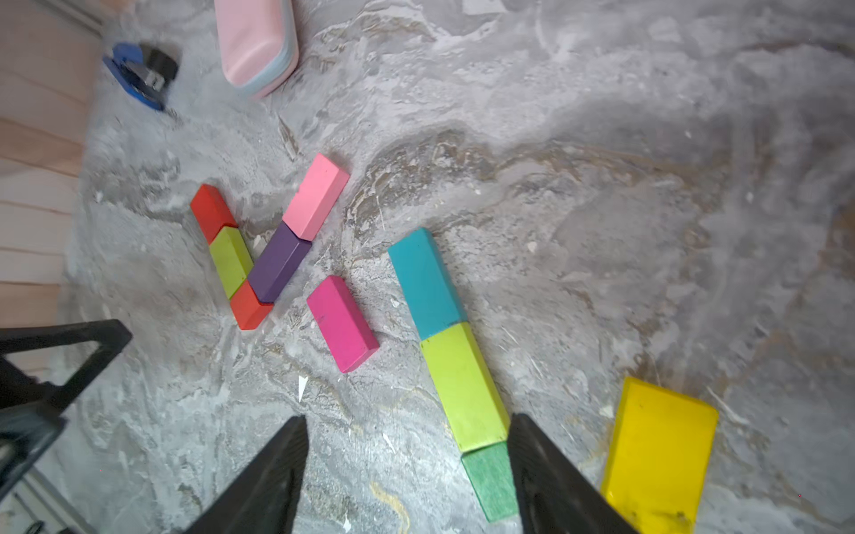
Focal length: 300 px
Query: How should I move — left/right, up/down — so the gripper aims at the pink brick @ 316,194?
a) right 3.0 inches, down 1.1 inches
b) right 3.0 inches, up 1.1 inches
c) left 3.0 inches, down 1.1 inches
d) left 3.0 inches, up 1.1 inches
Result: d
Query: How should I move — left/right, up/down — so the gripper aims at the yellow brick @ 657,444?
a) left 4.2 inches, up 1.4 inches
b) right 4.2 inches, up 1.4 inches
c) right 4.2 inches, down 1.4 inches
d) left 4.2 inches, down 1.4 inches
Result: c
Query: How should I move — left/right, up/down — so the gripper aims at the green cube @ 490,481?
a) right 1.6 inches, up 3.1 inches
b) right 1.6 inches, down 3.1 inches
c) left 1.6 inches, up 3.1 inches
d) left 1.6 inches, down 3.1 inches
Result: b
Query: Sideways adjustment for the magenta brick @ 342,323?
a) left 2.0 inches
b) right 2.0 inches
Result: a
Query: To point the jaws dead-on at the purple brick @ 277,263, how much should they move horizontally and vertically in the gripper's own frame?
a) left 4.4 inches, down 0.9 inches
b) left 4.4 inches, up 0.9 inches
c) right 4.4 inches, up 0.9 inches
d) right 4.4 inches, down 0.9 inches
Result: a
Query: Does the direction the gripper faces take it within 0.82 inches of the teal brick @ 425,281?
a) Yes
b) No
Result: a
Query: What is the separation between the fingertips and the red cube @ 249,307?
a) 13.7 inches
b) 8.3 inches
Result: b
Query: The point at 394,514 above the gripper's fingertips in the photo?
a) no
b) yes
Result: a
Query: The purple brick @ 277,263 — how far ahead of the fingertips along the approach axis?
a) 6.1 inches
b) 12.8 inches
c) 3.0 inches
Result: a
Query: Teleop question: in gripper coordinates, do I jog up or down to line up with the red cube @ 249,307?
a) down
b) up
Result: a
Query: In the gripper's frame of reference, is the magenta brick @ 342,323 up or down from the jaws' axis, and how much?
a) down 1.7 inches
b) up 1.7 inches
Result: a
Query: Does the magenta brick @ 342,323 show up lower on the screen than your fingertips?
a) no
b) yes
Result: a
